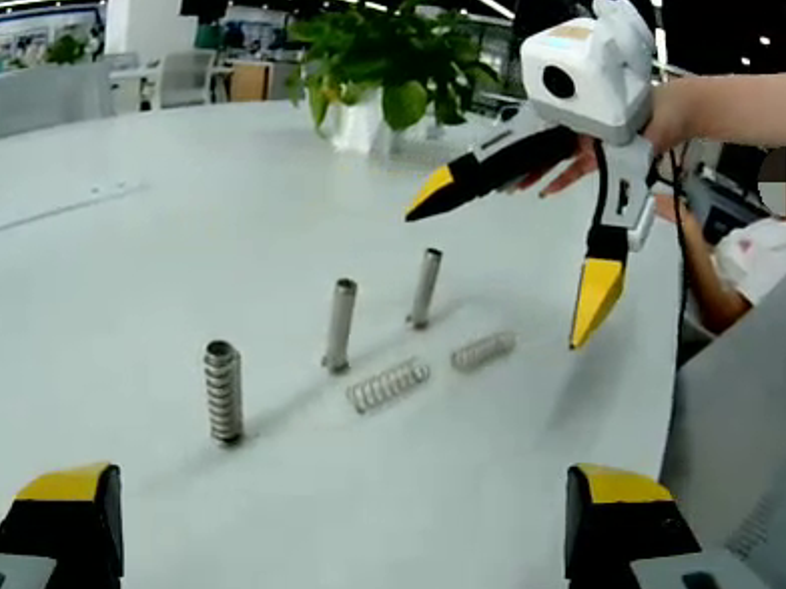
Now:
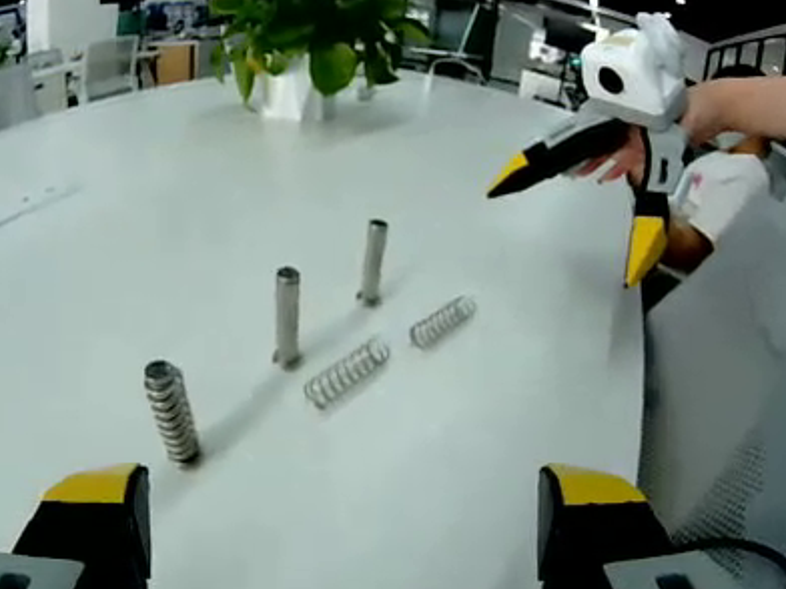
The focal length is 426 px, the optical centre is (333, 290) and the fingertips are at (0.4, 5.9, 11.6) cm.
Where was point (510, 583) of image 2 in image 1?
out of view
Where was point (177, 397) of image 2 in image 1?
[232, 376]
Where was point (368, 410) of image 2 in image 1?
[406, 421]
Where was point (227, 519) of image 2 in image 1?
[260, 500]
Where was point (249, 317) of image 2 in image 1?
[302, 320]
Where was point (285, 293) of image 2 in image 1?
[342, 302]
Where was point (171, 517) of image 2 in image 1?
[207, 494]
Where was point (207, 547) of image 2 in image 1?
[237, 524]
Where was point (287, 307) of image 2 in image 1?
[342, 315]
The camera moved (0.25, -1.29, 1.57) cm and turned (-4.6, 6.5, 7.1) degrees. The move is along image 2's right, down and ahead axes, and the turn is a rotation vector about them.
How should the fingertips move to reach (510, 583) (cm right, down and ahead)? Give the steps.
Same point in image 1: out of view, so can't triangulate
Depth ≈ 13.4 cm
Right of the camera ≈ 7.3 cm
Down from the camera ≈ 12.2 cm
From the fingertips = (right, down, depth) - fingertips = (7.3, 12.2, 13.4) - (0.4, 5.9, 11.6) = (6.9, 6.3, 1.8) cm
Between the fingers? no
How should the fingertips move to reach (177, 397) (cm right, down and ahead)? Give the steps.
Same point in image 1: (232, 376)
Lens distortion: too large to triangulate
Depth ≈ 15.2 cm
Right of the camera ≈ -6.0 cm
Down from the camera ≈ 4.1 cm
From the fingertips = (right, down, depth) - fingertips = (-6.0, 4.1, 15.2) - (0.4, 5.9, 11.6) = (-6.4, -1.8, 3.6) cm
Between the fingers? no
